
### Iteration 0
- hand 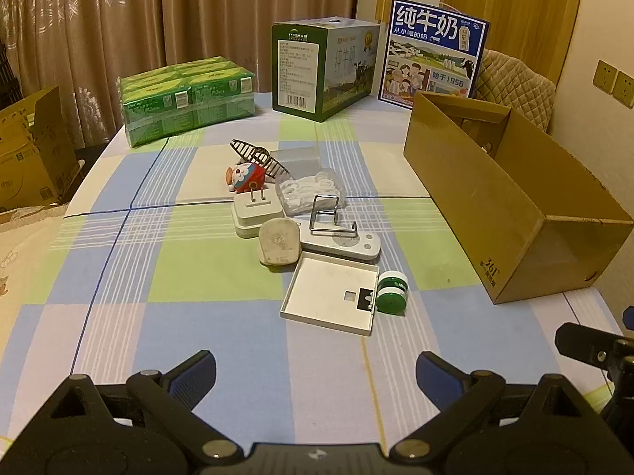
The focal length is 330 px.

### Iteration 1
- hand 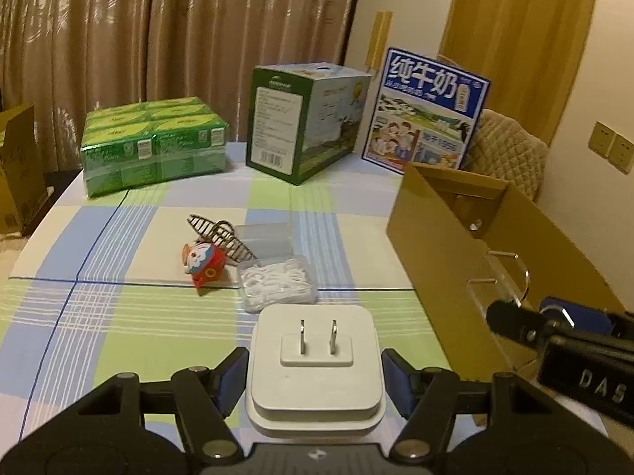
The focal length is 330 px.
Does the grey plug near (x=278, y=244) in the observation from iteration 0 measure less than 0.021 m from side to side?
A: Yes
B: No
B
